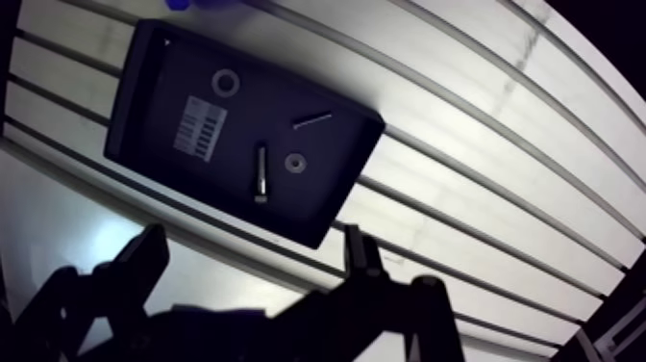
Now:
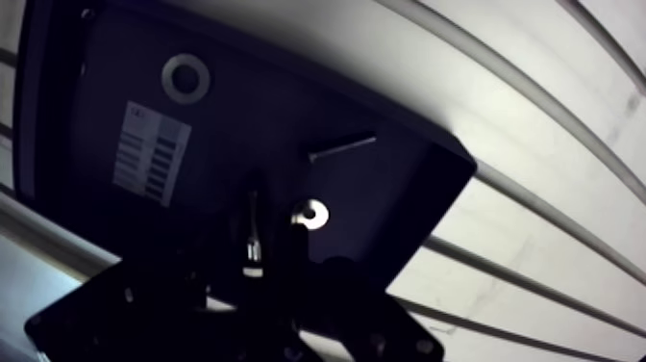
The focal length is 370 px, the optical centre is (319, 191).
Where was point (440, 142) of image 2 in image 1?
[366, 114]
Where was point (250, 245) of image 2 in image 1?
[259, 182]
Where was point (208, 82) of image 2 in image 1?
[238, 85]
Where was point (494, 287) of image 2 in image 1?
[427, 224]
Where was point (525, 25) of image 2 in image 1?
[419, 45]
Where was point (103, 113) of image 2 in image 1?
[172, 102]
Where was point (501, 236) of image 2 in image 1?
[423, 182]
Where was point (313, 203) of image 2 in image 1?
[298, 156]
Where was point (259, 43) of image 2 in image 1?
[267, 64]
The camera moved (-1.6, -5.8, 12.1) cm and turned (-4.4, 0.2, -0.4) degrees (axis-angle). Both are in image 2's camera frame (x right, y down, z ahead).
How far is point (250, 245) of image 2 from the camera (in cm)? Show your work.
In image 1: (259, 182)
Lens distortion: small
Without the rotation = (259, 182) rotated by (4.4, -0.2, 0.4) degrees = (258, 153)
Shift in y = 153 - 245 = -92 px
Pixels from centre = 153 - 191 = -38 px
Depth = (focal length * move down - pixels from centre * move ahead) / shift = (370 * (-5.8) - (-38) * 12.1) / (-92) = (-2146 - (-459.8)) / (-92) = -1686.2 / (-92) = 18.3 cm
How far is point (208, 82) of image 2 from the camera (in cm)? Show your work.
In image 1: (238, 85)
Lens distortion: too large to triangulate
Depth: about 15.0 cm
